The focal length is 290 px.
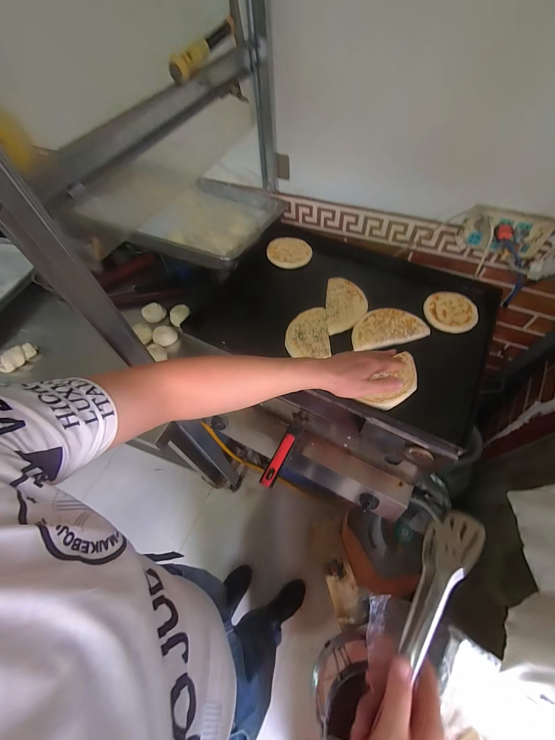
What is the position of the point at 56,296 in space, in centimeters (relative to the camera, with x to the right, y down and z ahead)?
(-76.0, -24.2, 107.5)

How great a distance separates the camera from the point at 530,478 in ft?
2.484

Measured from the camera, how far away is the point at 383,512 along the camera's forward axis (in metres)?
0.707

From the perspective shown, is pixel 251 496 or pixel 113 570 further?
pixel 251 496

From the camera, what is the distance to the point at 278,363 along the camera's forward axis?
1.505 feet

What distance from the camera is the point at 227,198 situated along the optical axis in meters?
1.018

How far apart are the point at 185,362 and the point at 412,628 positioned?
445 millimetres

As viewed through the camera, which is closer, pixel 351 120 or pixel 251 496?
pixel 351 120

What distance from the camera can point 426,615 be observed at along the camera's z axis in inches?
11.71

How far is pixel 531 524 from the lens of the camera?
0.516 metres

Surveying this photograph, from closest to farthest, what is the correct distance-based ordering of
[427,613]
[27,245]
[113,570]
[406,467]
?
[113,570]
[427,613]
[27,245]
[406,467]

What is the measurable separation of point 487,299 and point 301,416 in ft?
1.888

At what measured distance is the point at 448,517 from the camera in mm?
342

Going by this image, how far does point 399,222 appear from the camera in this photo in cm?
86.4

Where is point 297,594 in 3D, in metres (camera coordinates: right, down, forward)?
(0.100, 1.015, 1.195)

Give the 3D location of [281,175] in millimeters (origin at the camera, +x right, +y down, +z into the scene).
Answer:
(22, -577, 916)

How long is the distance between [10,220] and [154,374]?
0.744 feet

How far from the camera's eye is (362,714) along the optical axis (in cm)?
27.9

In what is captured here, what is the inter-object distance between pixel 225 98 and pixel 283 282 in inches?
18.37

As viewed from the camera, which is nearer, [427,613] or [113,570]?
[113,570]

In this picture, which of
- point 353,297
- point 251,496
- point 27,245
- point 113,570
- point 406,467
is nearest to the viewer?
point 113,570

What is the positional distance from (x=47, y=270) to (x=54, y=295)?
83.4 centimetres

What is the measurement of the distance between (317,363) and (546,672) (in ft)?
1.705
